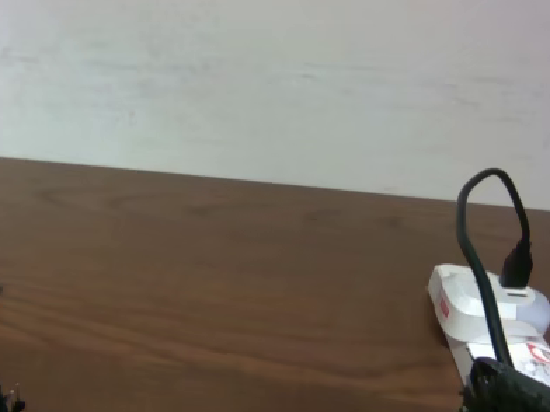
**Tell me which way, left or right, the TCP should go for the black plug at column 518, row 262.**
right

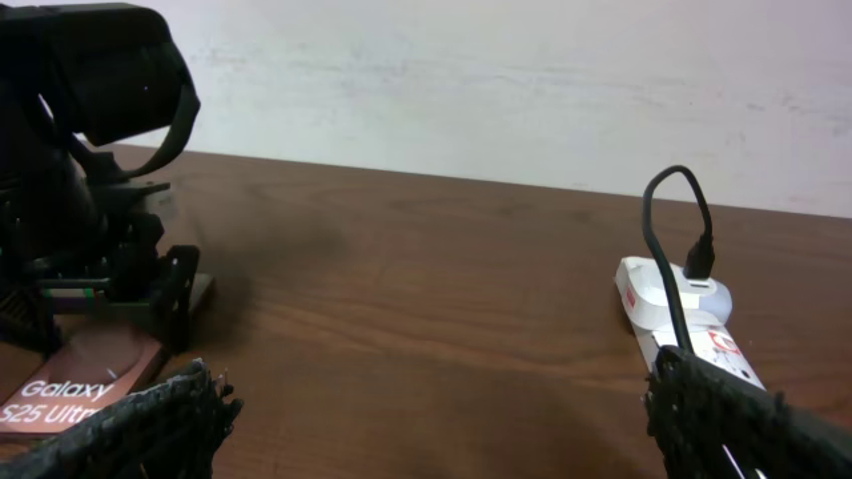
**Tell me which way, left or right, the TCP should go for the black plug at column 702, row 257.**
right

